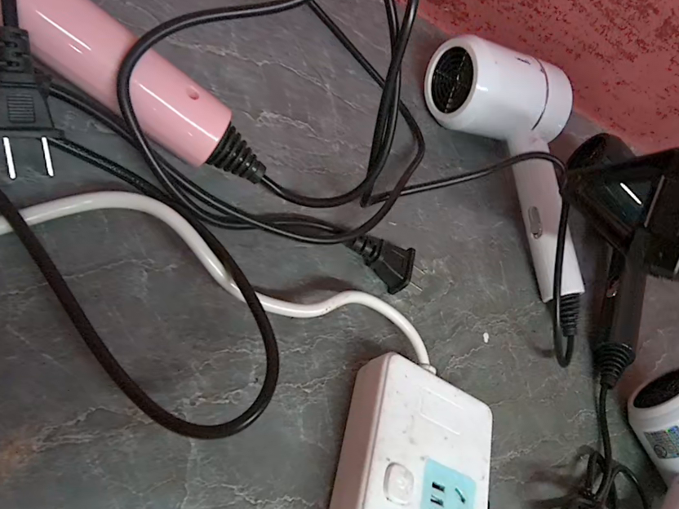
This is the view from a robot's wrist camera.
Question: Estimate the distance that separates the spot at pixel (x=72, y=151) and the spot at pixel (x=378, y=277). Use mm. Return JSON.
Answer: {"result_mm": 169}

Question: depth of the spot at pixel (x=530, y=191)
Use mm. Return JSON.
Answer: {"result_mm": 434}

Question: I'd like to know which is nearer the camera: the spot at pixel (x=393, y=272) or the spot at pixel (x=410, y=417). Return JSON.
Answer: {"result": "spot at pixel (x=410, y=417)"}

Question: Give me the range from the camera to the spot at pixel (x=72, y=151). Use mm. Return JSON.
Answer: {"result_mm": 260}

